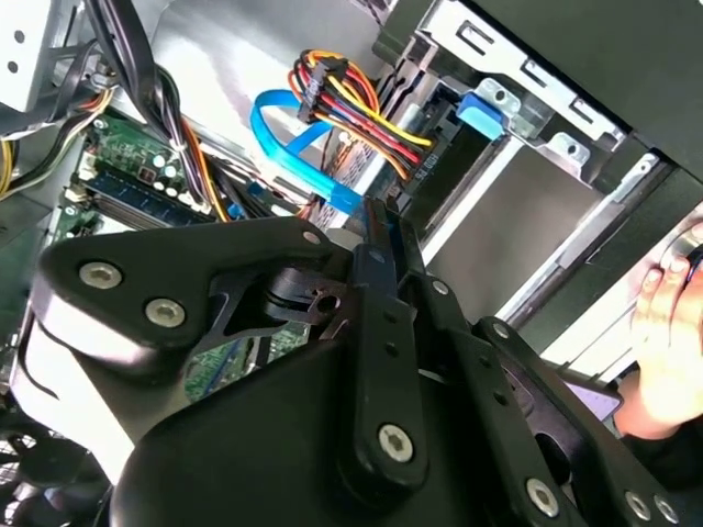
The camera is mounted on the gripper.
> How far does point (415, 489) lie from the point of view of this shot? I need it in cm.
6.2 centimeters
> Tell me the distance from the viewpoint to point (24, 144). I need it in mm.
297 millimeters
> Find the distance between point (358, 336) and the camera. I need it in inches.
3.4 inches
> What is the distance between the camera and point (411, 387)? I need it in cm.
7.9 centimeters
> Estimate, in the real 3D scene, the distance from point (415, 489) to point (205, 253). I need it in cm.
6.0 centimeters
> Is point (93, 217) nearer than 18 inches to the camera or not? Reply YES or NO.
YES
